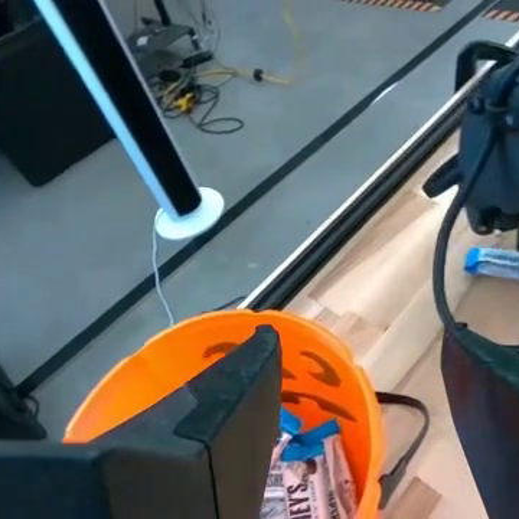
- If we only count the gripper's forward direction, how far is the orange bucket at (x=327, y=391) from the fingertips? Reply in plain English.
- Measured along the approach axis, the fingertips are short of the orange bucket at (x=327, y=391) by 17 cm.
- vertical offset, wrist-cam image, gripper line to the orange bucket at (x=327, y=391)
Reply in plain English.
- In tool coordinates, the vertical delta from the gripper's pointing axis to the orange bucket at (x=327, y=391) is 13 cm down.
